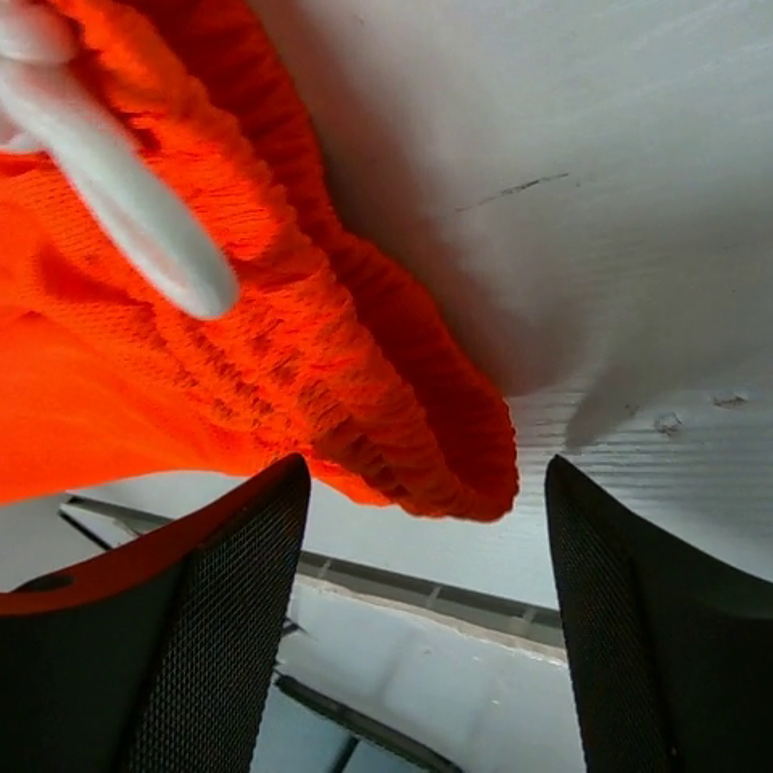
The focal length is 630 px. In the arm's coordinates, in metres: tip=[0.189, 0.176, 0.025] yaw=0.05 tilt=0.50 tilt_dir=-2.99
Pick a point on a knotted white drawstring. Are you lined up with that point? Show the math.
Knotted white drawstring: pixel (7, 89)
Spot straight below the gripper: (426, 466)
Gap right in the image ≈ -0.050 m
Gap up in the image ≈ 0.088 m
Image right, in the arm's axes = (cos(yaw), sin(yaw)) = (cos(0.05), sin(0.05)) = (0.999, 0.050)
Image up, in the arm's axes = (-sin(yaw), cos(yaw)) = (-0.050, 0.999)
Move = gap right × image right + gap up × image up = -0.050 × (0.999, 0.050) + 0.088 × (-0.050, 0.999) = (-0.054, 0.085) m
New position = tip + move = (0.189, 0.176) + (-0.054, 0.085) = (0.135, 0.261) m
Length of the move = √((-0.054)² + 0.085²) = 0.101 m
Lined up (within 0.02 m)? 0.101 ≥ 0.02, so no
